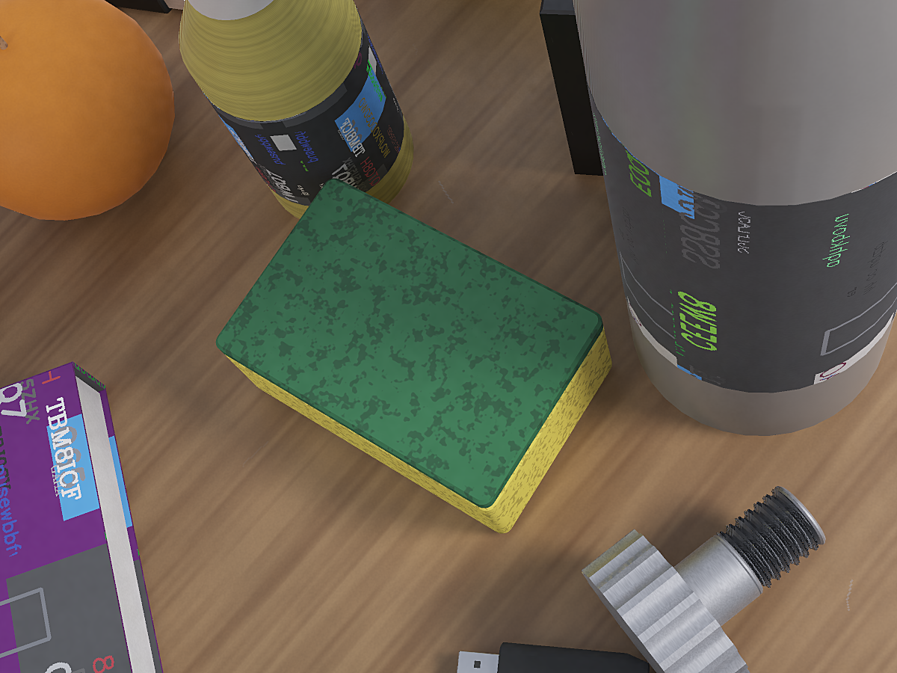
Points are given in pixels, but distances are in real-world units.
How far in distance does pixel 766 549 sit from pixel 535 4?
8.30 inches

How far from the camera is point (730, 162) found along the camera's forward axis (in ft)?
0.757

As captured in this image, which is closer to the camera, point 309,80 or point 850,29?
point 850,29

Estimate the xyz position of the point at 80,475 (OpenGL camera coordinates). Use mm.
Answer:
(-111, -42, -391)

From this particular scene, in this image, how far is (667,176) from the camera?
24.8cm

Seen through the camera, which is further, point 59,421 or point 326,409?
point 59,421

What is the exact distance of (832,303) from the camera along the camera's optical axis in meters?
0.290

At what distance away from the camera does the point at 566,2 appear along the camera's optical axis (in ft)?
1.111

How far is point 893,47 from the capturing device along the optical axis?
0.203m

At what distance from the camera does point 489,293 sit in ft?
1.215

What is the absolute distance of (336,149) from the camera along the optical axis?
0.390 m

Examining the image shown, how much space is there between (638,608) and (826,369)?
0.078 metres

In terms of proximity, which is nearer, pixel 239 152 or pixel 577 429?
pixel 577 429

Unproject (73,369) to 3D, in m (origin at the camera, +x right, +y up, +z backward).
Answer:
(-0.117, -0.010, -0.405)

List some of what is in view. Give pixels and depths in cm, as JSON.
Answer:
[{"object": "sponge", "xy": [420, 351], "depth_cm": 36.8}]

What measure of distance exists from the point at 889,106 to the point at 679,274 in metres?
0.081

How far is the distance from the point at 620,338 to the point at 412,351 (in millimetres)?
70

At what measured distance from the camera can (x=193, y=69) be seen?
364 mm
